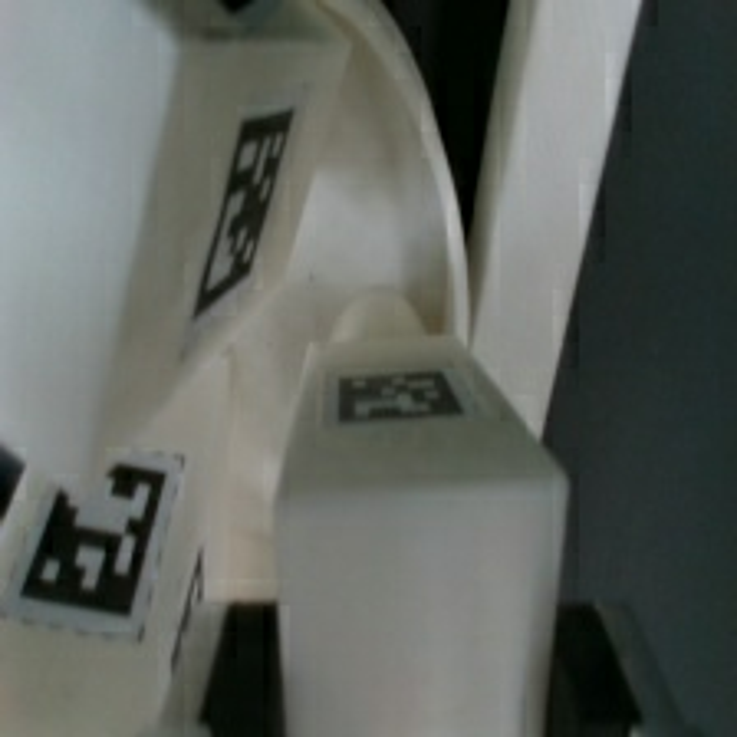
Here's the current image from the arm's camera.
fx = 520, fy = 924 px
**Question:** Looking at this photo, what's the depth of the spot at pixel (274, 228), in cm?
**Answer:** 10.4 cm

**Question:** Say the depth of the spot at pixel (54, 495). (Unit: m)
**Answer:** 0.106 m

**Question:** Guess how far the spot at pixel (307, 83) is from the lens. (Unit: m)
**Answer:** 0.091 m

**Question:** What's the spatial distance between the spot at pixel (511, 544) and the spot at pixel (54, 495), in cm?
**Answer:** 9.1 cm

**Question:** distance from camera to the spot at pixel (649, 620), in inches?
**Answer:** 6.9 in

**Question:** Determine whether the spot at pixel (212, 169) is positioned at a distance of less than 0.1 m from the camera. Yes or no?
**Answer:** yes

